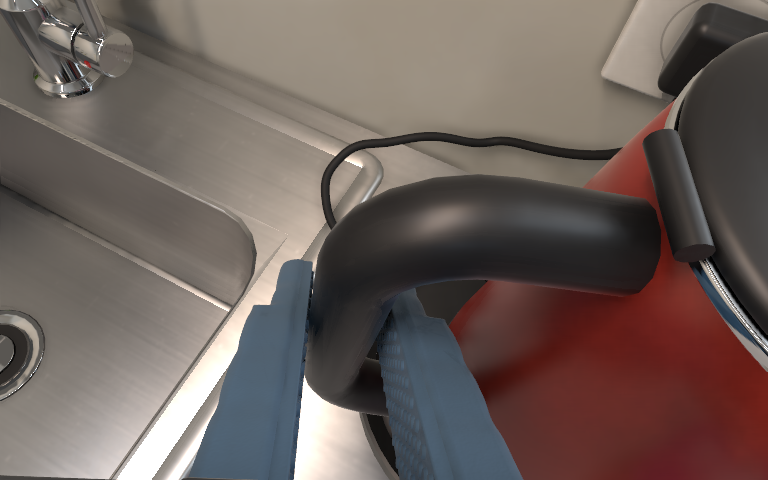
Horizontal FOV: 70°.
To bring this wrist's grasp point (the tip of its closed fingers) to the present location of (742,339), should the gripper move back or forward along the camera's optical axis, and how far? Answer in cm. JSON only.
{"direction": "back", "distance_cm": 10.5}

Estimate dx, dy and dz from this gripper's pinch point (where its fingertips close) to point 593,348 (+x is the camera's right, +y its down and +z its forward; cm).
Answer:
(6.8, 0.7, -6.7)

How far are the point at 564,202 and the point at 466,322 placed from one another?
0.127 metres

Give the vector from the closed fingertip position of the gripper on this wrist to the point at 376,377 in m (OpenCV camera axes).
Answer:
(0.012, 0.037, 0.022)

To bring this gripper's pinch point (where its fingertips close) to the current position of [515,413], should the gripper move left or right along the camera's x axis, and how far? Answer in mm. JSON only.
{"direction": "right", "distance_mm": 58}

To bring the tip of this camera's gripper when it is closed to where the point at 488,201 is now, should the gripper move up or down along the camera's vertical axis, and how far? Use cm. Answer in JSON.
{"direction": "up", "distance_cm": 2.8}

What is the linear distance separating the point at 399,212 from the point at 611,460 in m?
0.090

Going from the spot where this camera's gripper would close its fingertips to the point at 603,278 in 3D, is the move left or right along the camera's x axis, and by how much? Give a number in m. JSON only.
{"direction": "right", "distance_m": 0.063}

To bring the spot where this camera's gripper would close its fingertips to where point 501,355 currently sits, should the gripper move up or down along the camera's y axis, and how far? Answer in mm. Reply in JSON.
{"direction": "down", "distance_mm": 19}

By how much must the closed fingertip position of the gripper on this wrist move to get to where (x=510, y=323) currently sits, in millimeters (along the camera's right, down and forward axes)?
(58, 8, -23)

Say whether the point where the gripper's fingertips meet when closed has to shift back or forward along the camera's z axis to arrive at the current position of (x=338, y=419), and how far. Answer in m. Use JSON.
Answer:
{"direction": "forward", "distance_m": 0.118}

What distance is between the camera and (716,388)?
0.110 meters

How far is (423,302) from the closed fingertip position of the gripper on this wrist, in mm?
149

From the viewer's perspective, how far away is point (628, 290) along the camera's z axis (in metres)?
0.123

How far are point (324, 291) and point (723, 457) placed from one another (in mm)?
96

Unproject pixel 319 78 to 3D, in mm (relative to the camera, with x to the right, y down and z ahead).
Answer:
(-50, -124, 421)

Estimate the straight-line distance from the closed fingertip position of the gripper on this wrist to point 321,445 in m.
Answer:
0.149

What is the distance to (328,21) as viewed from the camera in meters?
0.371

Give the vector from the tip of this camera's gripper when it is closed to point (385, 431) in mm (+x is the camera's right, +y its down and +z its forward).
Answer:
(16, 87, 99)

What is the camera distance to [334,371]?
0.603 feet
